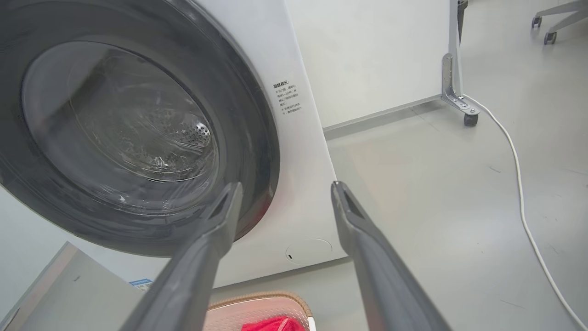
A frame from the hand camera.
pixel column 508, row 221 distance from viewpoint - 52.1 centimeters
straight-line distance pixel column 240, row 147 to pixel column 508, row 221 - 64.7 centimeters
pixel column 240, row 147/pixel column 373, row 208 closer to camera - pixel column 240, row 147
distance to pixel column 466, row 137 minus distance to pixel column 219, row 13 - 53.2 centimeters
range to pixel column 152, row 135 - 39.8 centimeters
